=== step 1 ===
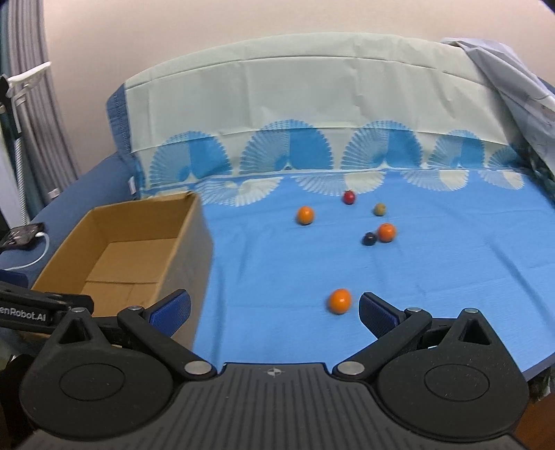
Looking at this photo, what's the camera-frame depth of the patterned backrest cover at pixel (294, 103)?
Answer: Approximately 0.66 m.
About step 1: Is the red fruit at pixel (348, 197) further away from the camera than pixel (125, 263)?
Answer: Yes.
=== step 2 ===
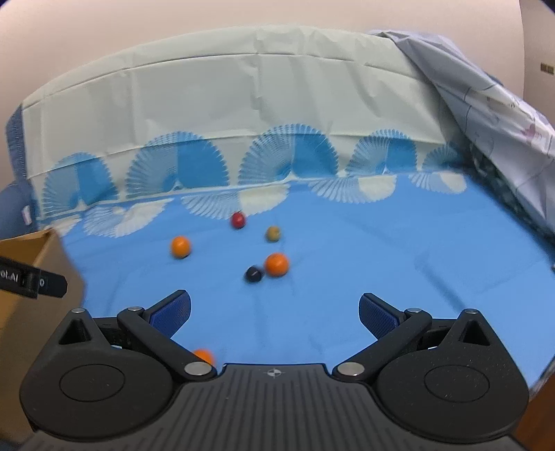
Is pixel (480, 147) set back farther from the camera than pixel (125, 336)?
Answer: Yes.
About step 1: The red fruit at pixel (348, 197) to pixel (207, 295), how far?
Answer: Approximately 0.38 m.
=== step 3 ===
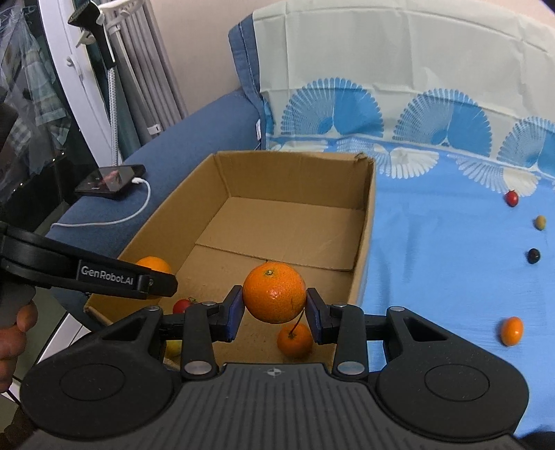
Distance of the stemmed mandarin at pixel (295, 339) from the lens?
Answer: Approximately 0.25 m.
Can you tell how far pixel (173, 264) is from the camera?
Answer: Approximately 0.38 m.
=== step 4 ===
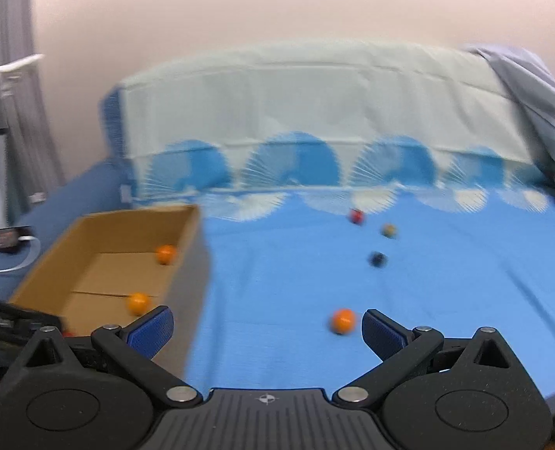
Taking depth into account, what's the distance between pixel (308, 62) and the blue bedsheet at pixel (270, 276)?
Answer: Approximately 0.56 m.
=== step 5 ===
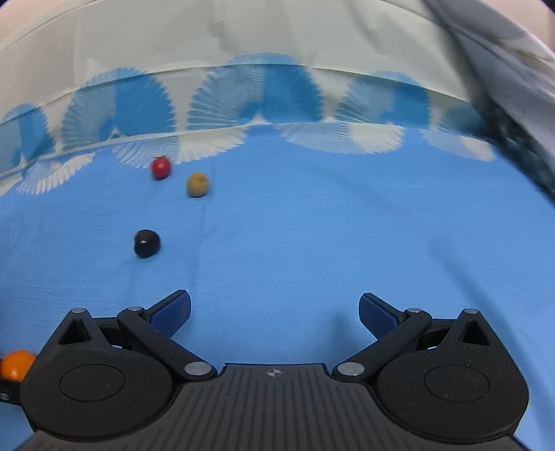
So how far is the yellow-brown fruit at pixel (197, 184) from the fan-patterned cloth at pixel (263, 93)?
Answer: Approximately 0.27 m.
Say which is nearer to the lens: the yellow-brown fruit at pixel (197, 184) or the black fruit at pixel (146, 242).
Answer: The black fruit.
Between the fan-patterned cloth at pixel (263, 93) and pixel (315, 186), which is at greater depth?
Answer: The fan-patterned cloth at pixel (263, 93).
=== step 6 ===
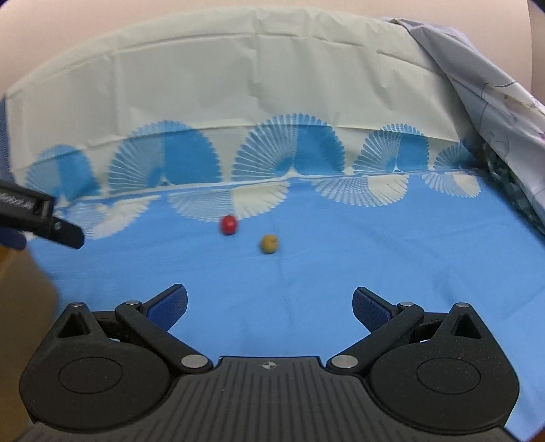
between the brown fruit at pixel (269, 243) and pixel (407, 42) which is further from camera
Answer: Pixel (407, 42).
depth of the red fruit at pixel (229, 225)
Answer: Approximately 0.42 m.
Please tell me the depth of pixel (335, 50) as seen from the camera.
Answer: Approximately 0.47 m.
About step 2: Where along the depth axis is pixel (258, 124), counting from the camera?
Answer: Approximately 0.60 m.
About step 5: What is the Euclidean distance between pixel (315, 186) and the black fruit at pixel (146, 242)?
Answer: Approximately 0.20 m.
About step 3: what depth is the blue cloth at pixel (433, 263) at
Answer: Approximately 0.34 m.
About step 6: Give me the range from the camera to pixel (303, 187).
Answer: Approximately 0.54 m.
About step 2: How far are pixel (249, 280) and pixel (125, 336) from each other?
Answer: Approximately 0.32 m.
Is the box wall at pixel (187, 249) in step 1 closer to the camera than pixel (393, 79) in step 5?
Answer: Yes.
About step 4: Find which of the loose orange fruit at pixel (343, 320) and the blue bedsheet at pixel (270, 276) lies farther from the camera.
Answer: The blue bedsheet.
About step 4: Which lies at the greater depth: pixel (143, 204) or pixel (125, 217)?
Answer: Pixel (143, 204).
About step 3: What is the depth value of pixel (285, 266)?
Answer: Approximately 0.14 m.
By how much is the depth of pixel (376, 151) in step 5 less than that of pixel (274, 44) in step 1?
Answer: 0.20 m.
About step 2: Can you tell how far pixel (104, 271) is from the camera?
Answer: Approximately 0.42 m.
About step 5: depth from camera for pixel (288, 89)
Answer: Approximately 0.44 m.
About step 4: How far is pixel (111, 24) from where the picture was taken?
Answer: Approximately 0.72 m.
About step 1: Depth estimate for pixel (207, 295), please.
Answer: Approximately 0.43 m.
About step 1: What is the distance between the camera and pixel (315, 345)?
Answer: Approximately 0.33 m.
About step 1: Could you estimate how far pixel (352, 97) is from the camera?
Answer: Approximately 0.64 m.
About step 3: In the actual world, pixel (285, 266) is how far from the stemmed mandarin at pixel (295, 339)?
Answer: Approximately 0.14 m.
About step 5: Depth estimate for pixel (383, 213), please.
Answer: Approximately 0.26 m.
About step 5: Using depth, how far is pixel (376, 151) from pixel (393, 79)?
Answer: Approximately 0.23 m.
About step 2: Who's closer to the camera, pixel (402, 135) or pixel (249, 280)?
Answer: Pixel (249, 280).
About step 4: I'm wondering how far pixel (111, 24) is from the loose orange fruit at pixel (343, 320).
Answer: Approximately 1.14 m.
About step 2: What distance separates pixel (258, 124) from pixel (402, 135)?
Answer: Approximately 0.43 m.
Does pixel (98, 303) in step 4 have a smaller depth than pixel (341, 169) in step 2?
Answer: Yes.
